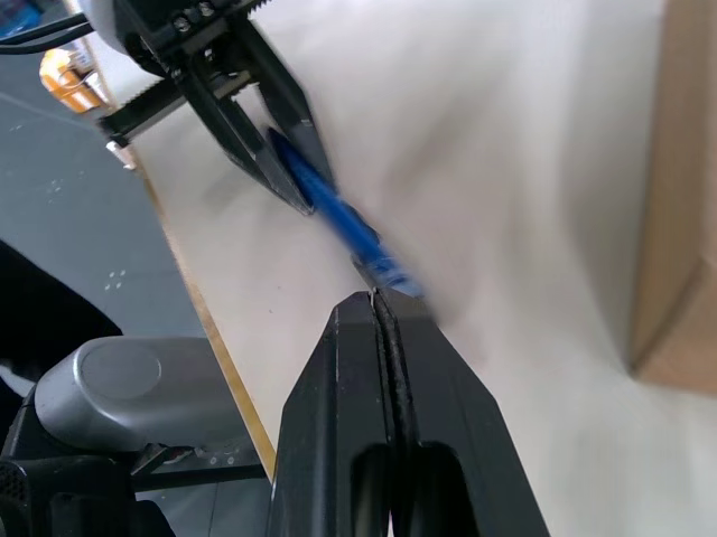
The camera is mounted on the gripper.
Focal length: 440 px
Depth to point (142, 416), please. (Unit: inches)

approximately 12 inches

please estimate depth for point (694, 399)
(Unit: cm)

approximately 11 centimeters

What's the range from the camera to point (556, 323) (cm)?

approximately 13 centimeters

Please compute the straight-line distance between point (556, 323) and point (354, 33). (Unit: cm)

approximately 19 centimeters

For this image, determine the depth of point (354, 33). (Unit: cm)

approximately 23 centimeters

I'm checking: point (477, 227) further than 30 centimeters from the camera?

no

